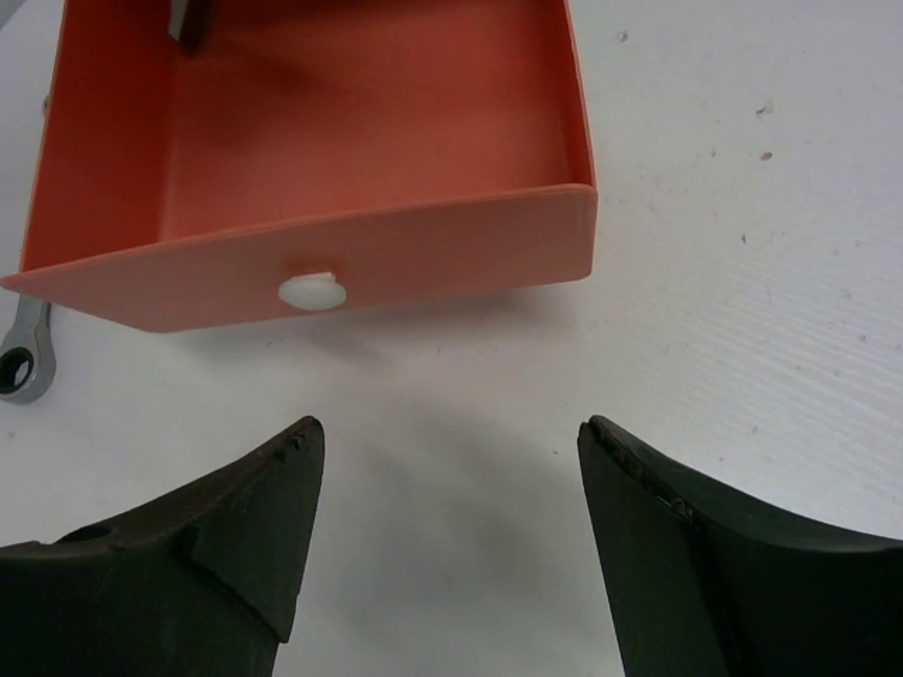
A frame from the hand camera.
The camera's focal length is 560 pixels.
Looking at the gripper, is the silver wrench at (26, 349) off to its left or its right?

Left.

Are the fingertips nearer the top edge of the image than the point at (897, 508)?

Yes.

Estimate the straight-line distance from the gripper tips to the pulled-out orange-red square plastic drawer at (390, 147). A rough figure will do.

13 cm.

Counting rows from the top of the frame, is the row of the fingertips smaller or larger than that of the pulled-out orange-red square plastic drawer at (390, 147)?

Larger.

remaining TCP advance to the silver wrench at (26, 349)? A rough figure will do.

13 cm.

